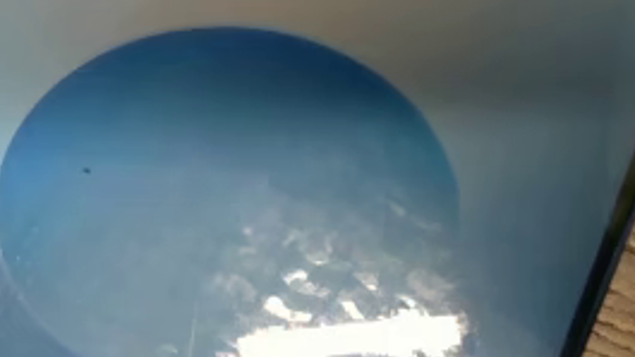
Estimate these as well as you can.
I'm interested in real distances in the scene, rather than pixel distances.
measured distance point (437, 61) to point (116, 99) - 28 millimetres.
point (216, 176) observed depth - 72 millimetres.
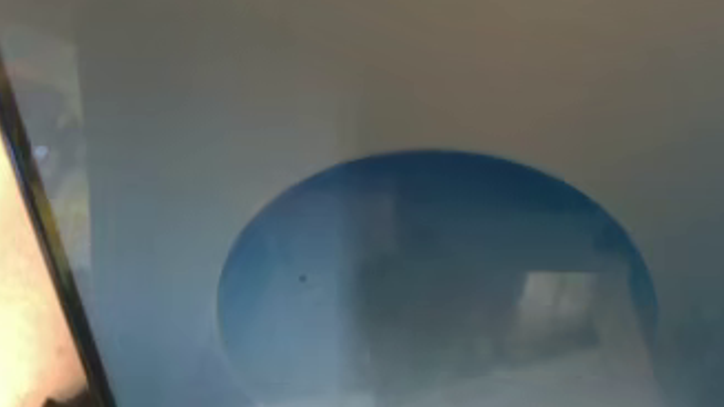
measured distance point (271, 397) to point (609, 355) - 40 millimetres.
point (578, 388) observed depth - 81 millimetres.
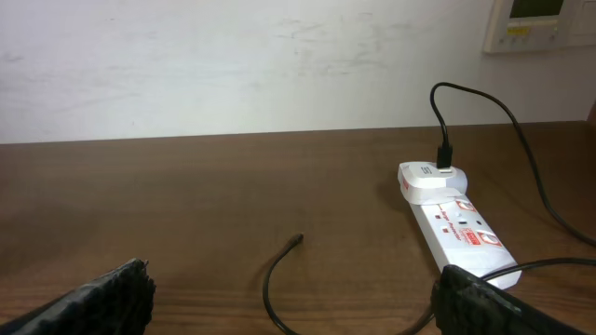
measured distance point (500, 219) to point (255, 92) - 448 millimetres.
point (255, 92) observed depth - 590 millimetres.
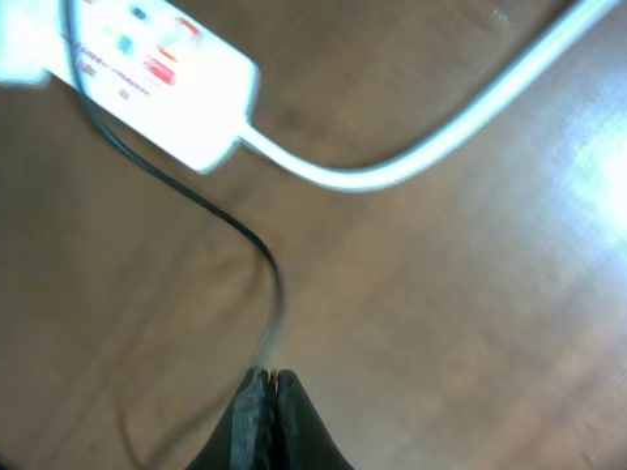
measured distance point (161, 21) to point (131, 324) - 197 millimetres.
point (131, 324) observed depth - 290 millimetres.
